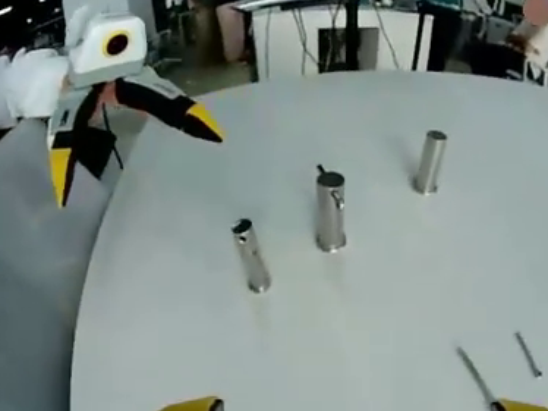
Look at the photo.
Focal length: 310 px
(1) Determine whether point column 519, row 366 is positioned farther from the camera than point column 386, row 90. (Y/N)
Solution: N
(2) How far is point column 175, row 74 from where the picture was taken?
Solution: 361.3 centimeters
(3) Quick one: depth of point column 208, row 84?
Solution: 299.0 centimeters
